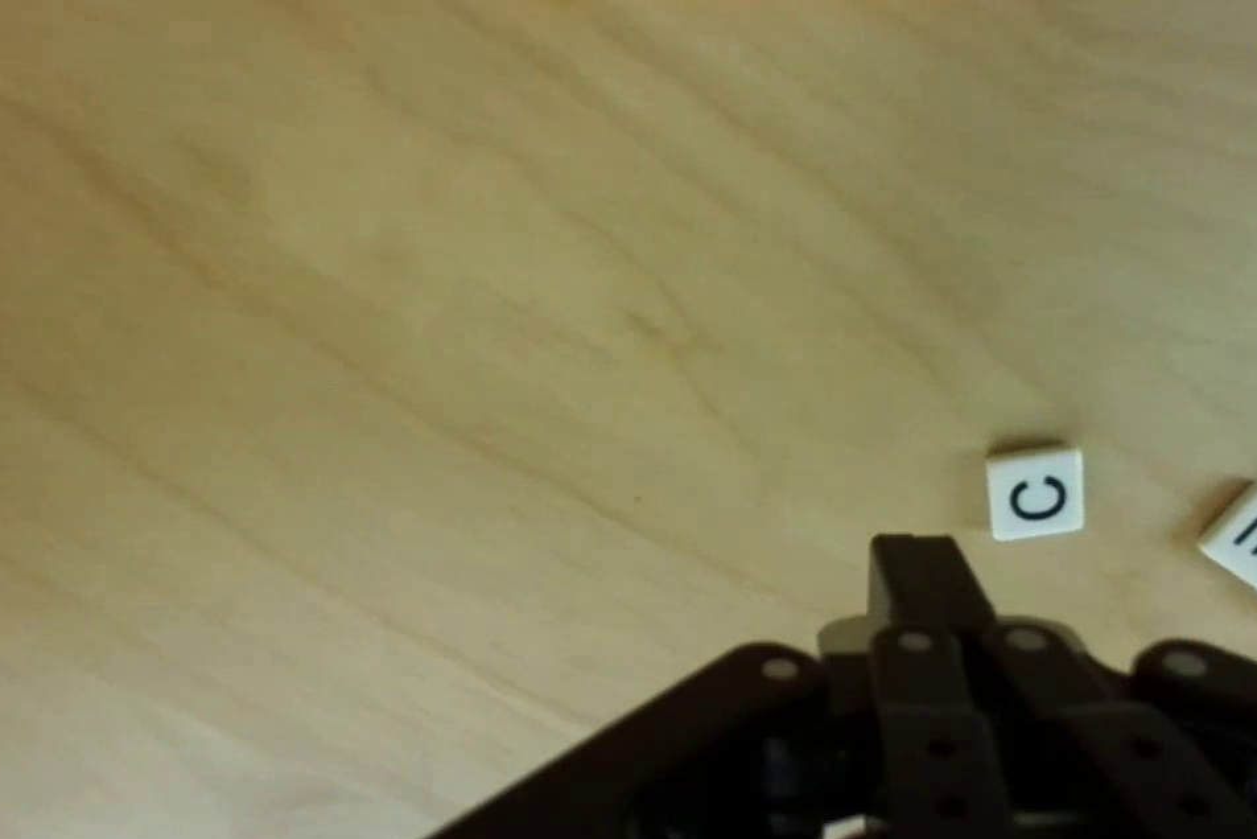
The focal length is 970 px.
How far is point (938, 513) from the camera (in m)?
0.20
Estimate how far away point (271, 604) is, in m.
0.22
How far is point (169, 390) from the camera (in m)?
0.20
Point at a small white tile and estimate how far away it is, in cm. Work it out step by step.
Pixel: (1035, 480)
Edges: (989, 499), (1083, 487)
Apparent size = √((1083 − 989)² + (499 − 487)²) = 95 px
Actual size ≈ 1.9 cm
Distance from the camera = focal length × actual size ÷ apparent size = 970 × 1.9 ÷ 95 = 19.4 cm
